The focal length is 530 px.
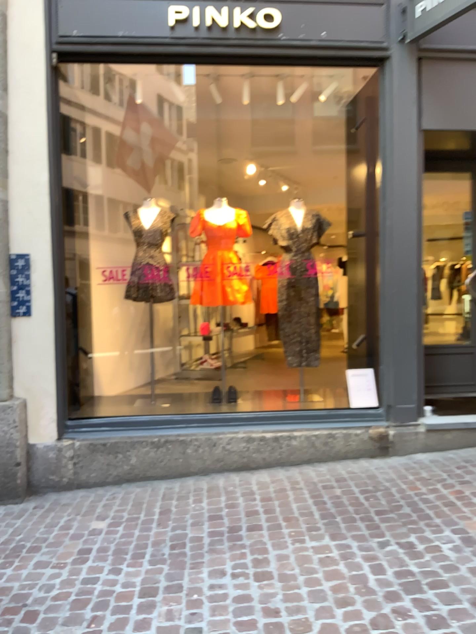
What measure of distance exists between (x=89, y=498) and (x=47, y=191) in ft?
7.17

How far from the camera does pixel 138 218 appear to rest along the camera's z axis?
4.39m

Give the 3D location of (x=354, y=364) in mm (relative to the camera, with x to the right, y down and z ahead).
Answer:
(979, 415, 4504)

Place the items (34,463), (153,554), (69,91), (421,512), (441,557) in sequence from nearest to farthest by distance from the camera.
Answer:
1. (441,557)
2. (153,554)
3. (421,512)
4. (34,463)
5. (69,91)

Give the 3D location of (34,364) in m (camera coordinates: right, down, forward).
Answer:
(-1.49, 0.36, 3.87)

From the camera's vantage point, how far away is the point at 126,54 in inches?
153

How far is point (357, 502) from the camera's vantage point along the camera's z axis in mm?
3234

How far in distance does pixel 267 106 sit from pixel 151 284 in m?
1.84

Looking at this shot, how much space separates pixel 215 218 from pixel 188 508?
2288mm

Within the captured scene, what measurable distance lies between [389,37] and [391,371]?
2.55m

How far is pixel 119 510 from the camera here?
341 cm

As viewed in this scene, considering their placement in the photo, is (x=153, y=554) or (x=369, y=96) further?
(x=369, y=96)

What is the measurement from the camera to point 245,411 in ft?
13.7

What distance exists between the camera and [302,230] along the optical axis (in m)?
4.50

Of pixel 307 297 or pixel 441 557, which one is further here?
pixel 307 297

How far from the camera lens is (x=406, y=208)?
4051 mm

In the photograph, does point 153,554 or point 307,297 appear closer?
point 153,554

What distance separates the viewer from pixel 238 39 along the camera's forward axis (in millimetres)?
3891

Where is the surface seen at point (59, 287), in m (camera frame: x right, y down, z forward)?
(-1.34, -0.21, 3.97)

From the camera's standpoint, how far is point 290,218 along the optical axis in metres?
4.52

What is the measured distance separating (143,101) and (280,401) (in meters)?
2.70

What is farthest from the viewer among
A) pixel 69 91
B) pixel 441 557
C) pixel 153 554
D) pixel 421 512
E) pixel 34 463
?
pixel 69 91

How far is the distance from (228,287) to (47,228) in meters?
1.46
